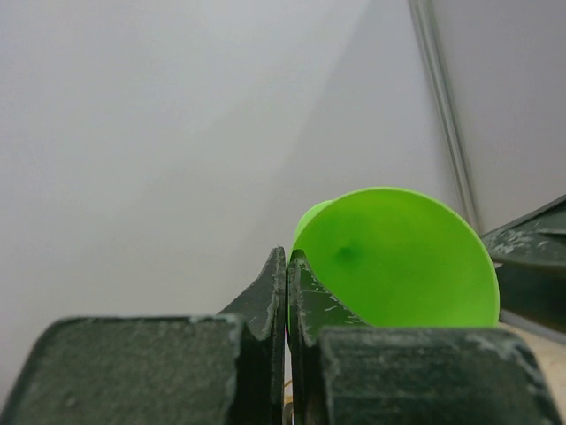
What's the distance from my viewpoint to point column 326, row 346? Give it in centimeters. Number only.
3.3
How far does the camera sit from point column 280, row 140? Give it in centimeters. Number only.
70.2
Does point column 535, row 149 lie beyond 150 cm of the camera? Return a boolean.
False
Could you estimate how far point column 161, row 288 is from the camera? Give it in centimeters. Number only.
63.6
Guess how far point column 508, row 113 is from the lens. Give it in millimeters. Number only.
702
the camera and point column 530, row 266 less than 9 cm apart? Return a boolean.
False
